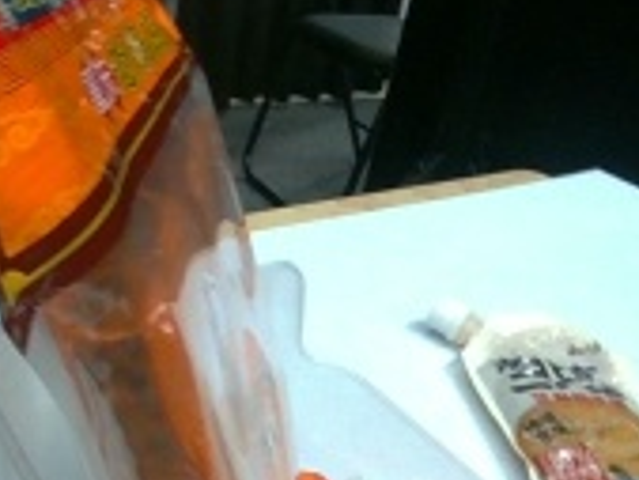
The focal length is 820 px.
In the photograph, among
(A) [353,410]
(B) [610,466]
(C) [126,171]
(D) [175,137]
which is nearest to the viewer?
(C) [126,171]

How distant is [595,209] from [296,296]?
0.426 m

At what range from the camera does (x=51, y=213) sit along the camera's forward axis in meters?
0.093

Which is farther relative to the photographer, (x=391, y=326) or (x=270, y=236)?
(x=270, y=236)

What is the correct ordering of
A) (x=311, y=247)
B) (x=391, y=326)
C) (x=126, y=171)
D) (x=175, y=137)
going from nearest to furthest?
1. (x=126, y=171)
2. (x=175, y=137)
3. (x=391, y=326)
4. (x=311, y=247)

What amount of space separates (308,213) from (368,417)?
0.995 feet

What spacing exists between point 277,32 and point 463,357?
2.280m

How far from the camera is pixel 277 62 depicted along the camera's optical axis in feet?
8.610

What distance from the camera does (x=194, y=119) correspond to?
0.616ft

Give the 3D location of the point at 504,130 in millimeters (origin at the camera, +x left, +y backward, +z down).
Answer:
(-347, -1624, -206)

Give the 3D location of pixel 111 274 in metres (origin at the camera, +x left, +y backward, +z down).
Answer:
(0.027, -0.105, 0.004)

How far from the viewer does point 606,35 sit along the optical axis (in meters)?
1.448

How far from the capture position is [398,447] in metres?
0.284

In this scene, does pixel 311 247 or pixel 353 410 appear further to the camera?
pixel 311 247

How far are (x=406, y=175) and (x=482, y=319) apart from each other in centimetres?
131.1

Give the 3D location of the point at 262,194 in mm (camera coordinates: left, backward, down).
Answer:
(146, -2065, -111)

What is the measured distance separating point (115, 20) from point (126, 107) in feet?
0.085

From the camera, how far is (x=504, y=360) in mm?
413

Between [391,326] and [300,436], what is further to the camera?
[391,326]

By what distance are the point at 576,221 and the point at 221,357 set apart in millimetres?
534

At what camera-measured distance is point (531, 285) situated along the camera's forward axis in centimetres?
51.7

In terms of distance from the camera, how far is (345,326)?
16.96 inches

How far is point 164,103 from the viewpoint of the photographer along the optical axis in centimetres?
16.6
